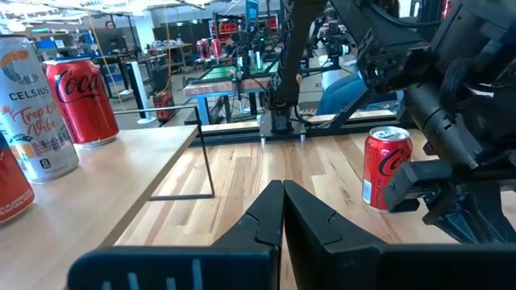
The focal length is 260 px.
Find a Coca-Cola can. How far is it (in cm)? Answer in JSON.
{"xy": [74, 76], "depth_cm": 35.3}
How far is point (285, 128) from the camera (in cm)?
71.6
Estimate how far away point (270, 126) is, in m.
0.766
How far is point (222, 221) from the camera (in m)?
0.431
